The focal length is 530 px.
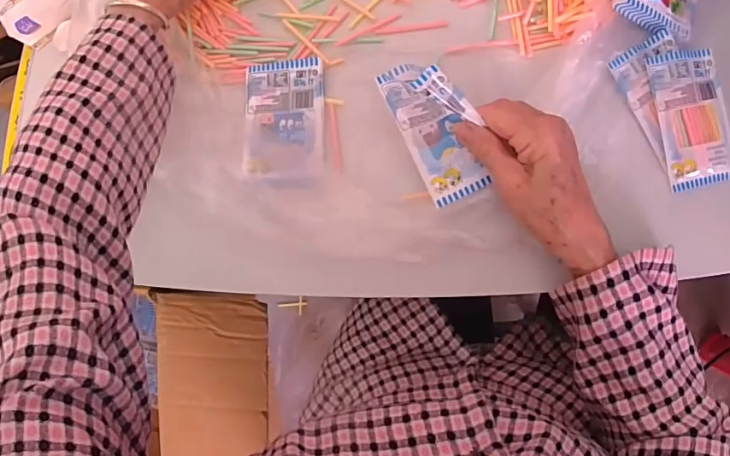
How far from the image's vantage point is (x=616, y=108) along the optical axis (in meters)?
0.357

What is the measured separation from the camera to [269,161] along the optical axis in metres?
0.421

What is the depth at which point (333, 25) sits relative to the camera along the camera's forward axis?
0.421 meters

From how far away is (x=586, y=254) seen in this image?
1.007 feet

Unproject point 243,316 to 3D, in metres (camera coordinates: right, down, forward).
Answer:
(-0.131, 0.099, 0.559)

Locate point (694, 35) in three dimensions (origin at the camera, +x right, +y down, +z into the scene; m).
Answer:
(0.265, -0.138, 0.336)

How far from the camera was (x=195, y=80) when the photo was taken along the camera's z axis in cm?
43.5

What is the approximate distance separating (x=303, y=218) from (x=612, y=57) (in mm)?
263

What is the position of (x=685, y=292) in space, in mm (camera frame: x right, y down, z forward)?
(616, 149, 875)

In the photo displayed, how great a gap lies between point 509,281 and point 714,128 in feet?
0.646

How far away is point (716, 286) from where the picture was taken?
0.845 metres

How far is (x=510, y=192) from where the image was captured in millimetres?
320

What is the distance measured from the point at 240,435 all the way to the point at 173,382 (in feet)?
0.311

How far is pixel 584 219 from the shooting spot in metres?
0.306

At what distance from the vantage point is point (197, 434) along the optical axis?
0.542m
